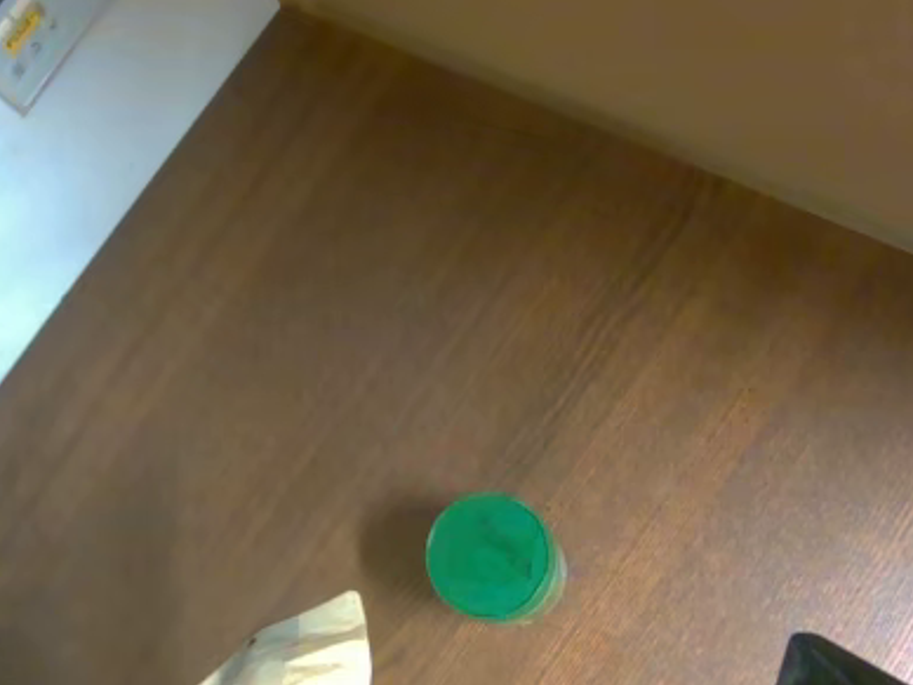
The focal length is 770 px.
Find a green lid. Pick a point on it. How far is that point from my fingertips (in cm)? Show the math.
Where the fingertips would meet: at (384, 675), depth ≈ 9.5 cm
Green lid: at (490, 554), depth ≈ 40.0 cm
Forward = object depth − fingertip depth = 40.0 − 9.5 = 30.5 cm
Right of the fingertips ≈ 5.5 cm
Down from the fingertips ≈ 4.8 cm
Distance = √(forward² + right² + down²) = √(30.5² + 5.5² + 4.8²) = 31.4 cm
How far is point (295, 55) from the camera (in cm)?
66.5
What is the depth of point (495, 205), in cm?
55.8
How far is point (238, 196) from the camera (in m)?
0.634
